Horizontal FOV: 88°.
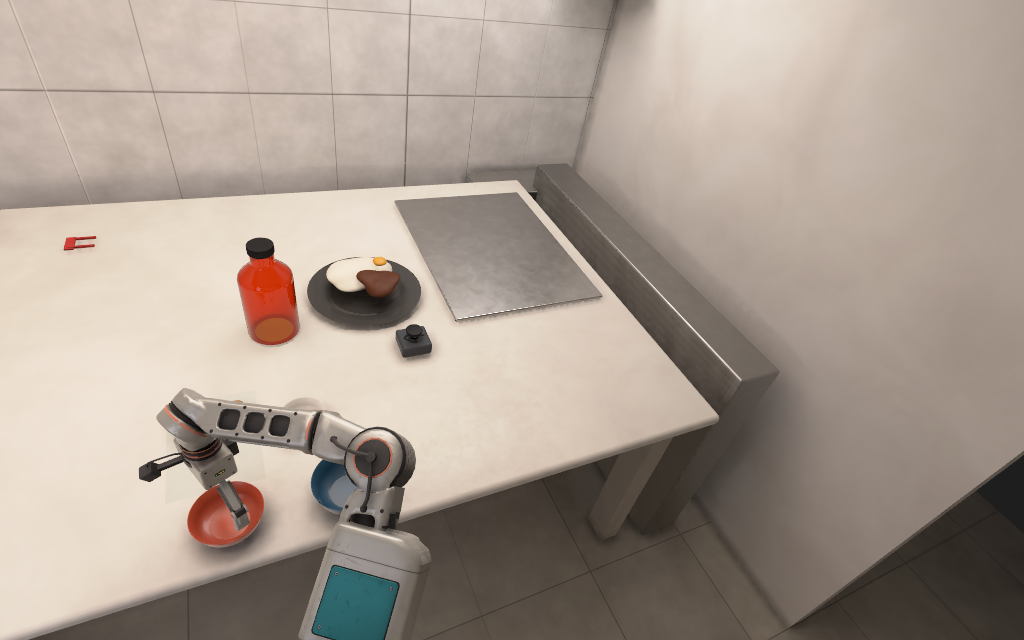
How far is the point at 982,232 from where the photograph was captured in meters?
1.281

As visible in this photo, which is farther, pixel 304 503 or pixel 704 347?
pixel 704 347

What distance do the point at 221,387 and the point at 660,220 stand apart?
5.807ft

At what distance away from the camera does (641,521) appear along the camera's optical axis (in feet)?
7.161

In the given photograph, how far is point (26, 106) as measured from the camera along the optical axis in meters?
1.738

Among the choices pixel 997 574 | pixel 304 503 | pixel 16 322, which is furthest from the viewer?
pixel 997 574

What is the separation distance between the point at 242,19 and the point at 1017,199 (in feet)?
7.491

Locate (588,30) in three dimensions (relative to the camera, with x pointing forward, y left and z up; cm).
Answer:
(235.0, -33.7, 127.5)

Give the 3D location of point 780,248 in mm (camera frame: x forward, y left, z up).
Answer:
(1786, -899, 239)

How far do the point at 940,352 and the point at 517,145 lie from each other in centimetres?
186.5

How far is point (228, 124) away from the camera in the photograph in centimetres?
201.3

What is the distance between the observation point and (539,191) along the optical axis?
8.269ft

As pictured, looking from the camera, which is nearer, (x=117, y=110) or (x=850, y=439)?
(x=850, y=439)

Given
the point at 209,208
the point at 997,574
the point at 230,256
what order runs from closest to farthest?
the point at 230,256 < the point at 209,208 < the point at 997,574

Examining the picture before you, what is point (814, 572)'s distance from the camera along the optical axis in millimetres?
1866

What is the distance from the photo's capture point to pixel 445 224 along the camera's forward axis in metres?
2.132

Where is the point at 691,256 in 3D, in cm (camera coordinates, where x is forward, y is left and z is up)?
(216.2, -72.8, 25.7)

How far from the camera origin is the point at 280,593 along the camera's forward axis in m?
1.825

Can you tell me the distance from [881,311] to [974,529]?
1792mm

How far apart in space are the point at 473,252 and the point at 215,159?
1.075 meters

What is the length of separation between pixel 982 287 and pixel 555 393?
1092 millimetres

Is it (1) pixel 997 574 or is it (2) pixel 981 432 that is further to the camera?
(1) pixel 997 574

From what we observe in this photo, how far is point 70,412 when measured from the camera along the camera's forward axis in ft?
4.154
